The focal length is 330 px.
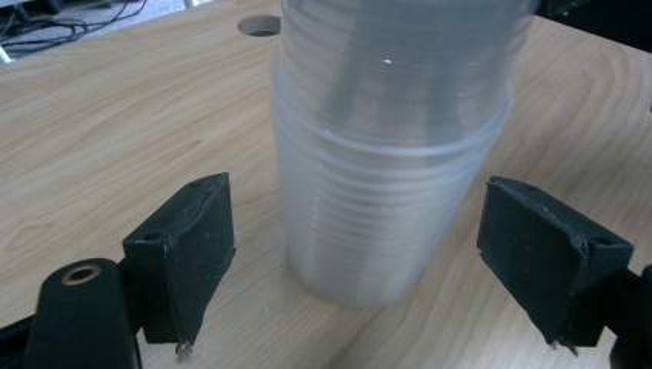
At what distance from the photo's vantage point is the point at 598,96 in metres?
0.28

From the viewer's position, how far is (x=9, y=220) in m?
0.18

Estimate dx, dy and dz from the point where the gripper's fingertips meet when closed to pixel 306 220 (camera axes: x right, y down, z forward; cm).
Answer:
(-1.7, 0.6, 0.9)

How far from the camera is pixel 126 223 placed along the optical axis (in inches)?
7.00

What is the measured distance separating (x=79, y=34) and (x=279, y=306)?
185.0 cm

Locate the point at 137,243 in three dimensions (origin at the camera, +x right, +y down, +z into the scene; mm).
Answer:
(-36, 11, 64)

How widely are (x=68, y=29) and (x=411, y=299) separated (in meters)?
1.95

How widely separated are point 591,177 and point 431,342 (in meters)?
0.16

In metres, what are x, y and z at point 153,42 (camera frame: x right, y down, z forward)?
(-0.160, -0.132, 0.306)

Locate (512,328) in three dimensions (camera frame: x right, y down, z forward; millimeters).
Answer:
(84, 65, 149)

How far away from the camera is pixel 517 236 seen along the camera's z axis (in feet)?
0.28

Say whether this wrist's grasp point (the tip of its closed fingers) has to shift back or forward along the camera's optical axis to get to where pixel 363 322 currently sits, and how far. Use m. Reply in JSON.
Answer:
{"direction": "forward", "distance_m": 0.035}

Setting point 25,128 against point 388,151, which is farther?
point 25,128

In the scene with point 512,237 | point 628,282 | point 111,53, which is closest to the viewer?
point 628,282

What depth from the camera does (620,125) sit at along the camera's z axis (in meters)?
0.25

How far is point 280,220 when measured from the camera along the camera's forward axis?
0.600ft

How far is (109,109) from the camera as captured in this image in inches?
9.45

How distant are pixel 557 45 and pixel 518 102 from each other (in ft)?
0.42

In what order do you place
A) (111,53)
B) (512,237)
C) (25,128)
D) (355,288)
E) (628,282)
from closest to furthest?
1. (628,282)
2. (512,237)
3. (355,288)
4. (25,128)
5. (111,53)

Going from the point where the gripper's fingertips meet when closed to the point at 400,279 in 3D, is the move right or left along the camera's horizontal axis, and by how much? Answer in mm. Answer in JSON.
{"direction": "right", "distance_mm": 23}

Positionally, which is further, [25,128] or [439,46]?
[25,128]

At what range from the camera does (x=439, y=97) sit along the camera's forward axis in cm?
8.1

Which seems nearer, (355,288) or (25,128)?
(355,288)

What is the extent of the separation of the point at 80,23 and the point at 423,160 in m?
2.00

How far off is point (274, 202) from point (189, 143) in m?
0.08

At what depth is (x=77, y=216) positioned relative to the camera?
0.18 m

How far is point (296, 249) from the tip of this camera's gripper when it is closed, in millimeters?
46
